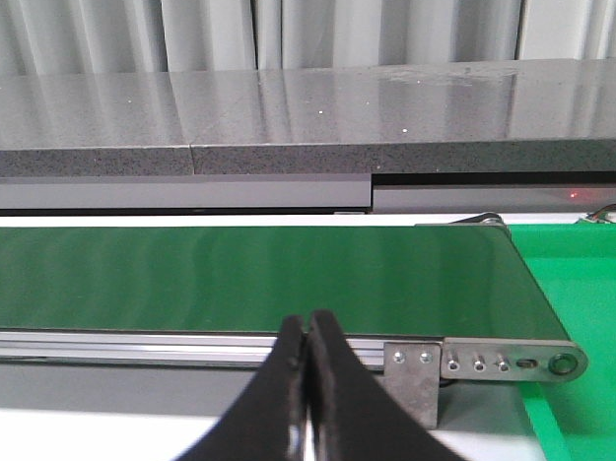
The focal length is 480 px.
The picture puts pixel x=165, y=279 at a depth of 14.5 inches.
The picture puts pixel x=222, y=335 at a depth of 12.2 inches.
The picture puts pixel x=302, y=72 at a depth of 43.0 inches.
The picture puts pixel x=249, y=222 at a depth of 24.2 inches.
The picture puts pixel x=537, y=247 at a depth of 19.4 inches.
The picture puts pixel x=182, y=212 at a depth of 25.5 inches.
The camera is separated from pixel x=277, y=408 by 3.0 inches.
